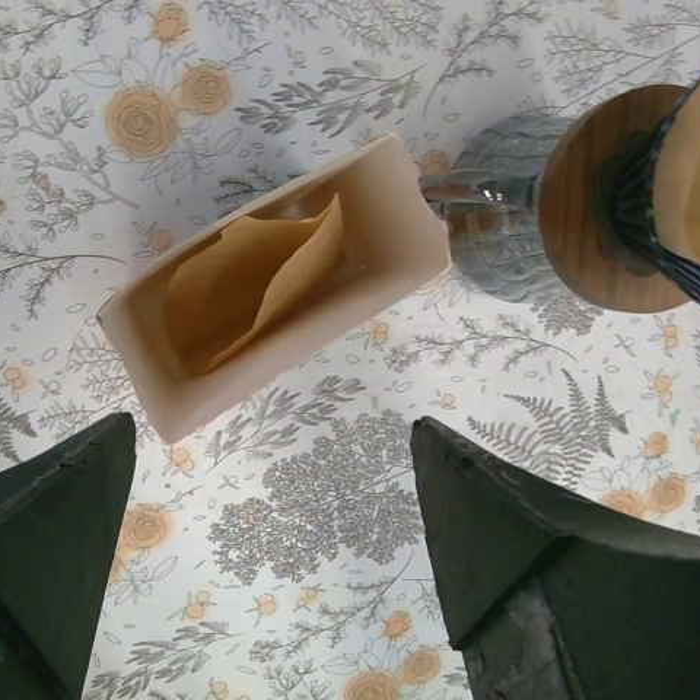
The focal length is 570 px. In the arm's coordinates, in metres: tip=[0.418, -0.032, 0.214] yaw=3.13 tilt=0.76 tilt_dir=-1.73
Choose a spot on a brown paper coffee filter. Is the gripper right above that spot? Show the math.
Brown paper coffee filter: pixel (228, 292)
Where the gripper would land: (246, 383)
Gap right in the image ≈ -0.002 m
Gap up in the image ≈ 0.035 m
Image right, in the arm's axes = (cos(yaw), sin(yaw)) = (cos(3.13), sin(3.13)) = (-1.000, 0.012)
Image up, in the arm's axes = (-sin(yaw), cos(yaw)) = (-0.012, -1.000)
Move = gap right × image right + gap up × image up = -0.002 × (-1.000, 0.012) + 0.035 × (-0.012, -1.000) = (0.002, -0.035) m
Goal = tip + move = (0.418, -0.032) + (0.002, -0.035) = (0.420, -0.067) m
Distance to move = √(0.002² + (-0.035)²) = 0.035 m
Lined up (within 0.02 m)? 0.035 ≥ 0.02, so no
